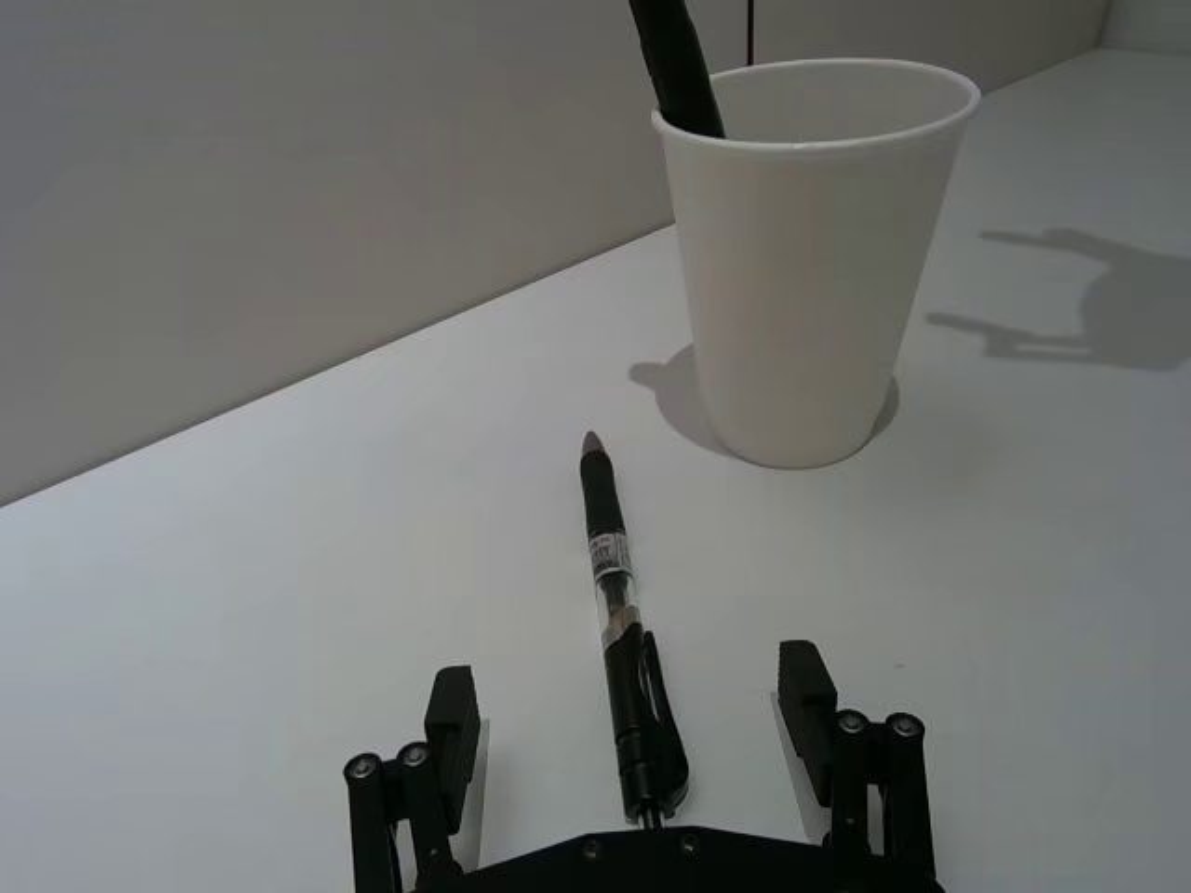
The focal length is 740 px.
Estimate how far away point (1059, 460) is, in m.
0.244
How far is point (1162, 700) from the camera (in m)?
0.177
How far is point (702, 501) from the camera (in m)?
0.246
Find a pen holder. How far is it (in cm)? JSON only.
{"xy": [801, 278], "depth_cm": 19.9}
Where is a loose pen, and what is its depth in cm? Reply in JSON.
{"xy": [615, 594], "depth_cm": 20.8}
